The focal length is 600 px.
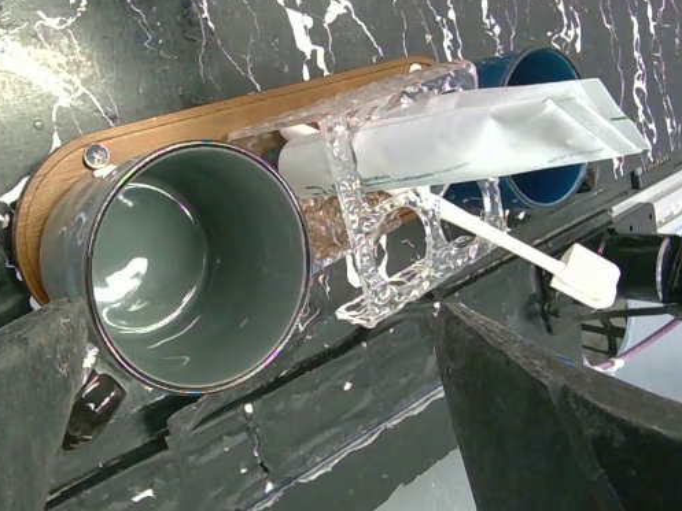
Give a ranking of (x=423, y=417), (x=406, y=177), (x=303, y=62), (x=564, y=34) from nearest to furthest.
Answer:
(x=406, y=177)
(x=303, y=62)
(x=423, y=417)
(x=564, y=34)

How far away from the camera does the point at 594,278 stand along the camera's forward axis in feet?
0.99

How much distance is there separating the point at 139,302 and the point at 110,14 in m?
0.15

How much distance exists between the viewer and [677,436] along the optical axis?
0.07 m

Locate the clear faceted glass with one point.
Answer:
(346,169)

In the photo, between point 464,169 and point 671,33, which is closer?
point 464,169

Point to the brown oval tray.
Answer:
(151, 136)

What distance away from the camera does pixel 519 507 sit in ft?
0.35

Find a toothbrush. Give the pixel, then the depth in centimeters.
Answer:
(520, 252), 30.6 centimeters

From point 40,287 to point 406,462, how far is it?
0.988 ft

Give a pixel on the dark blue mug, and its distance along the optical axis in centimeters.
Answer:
(537,69), 34.9 centimeters

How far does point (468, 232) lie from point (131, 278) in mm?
173

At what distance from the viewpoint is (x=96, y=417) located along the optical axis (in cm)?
19.5

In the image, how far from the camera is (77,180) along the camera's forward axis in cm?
25.6

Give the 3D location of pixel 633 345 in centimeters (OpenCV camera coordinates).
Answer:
(29.7, 9.2, 64.8)

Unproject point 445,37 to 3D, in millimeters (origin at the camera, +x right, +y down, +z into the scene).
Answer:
(75, -161, 445)

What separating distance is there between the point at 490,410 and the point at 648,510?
0.05 meters

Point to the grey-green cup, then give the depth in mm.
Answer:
[195,262], 287 mm

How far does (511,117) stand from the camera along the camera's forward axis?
19.7cm

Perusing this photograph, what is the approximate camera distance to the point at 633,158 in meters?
0.63

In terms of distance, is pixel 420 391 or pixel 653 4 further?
pixel 653 4

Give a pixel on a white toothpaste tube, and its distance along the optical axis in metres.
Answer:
(465, 134), 0.212 metres

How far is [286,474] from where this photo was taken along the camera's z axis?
379 mm
